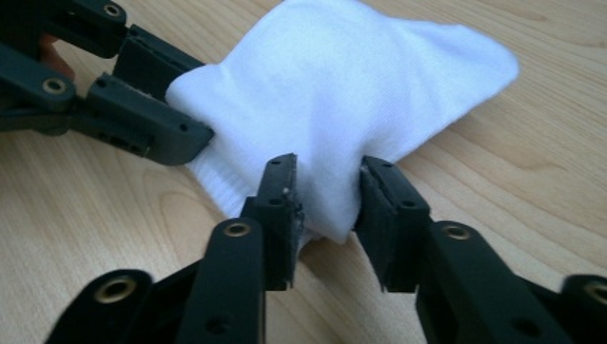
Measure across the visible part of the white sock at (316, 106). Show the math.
Actual size ≈ 9.9 cm
Endpoints: (215, 203), (407, 20)
Size in the image = √((407 - 215)² + (203 - 20)²) = 265 px
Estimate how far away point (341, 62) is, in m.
0.107
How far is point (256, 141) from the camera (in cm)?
9.9
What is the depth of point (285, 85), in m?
0.100
